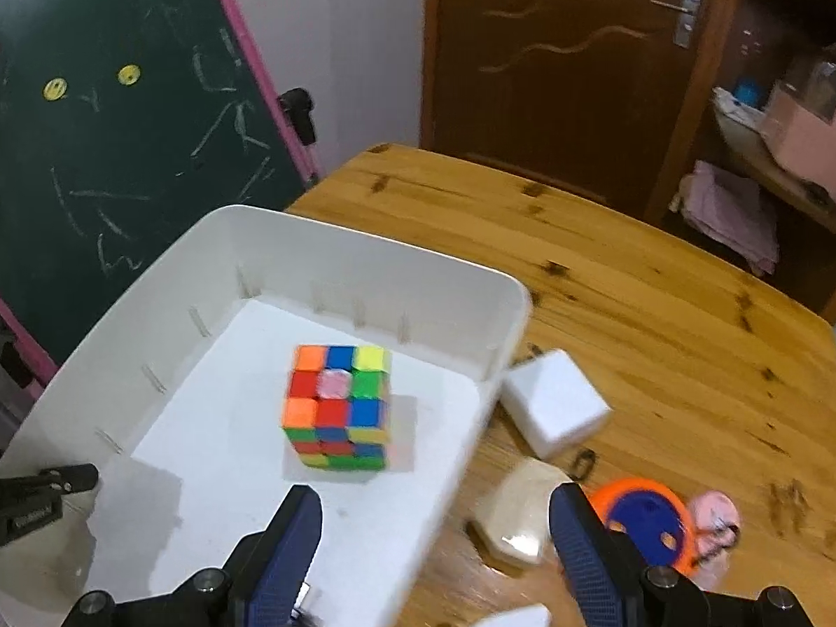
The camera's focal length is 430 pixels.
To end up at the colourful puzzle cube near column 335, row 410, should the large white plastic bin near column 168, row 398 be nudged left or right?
right
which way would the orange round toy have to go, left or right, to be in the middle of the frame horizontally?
left
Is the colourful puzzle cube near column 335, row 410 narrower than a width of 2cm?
no
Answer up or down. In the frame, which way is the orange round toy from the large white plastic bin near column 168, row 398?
down
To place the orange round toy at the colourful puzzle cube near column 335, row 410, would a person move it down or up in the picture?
up
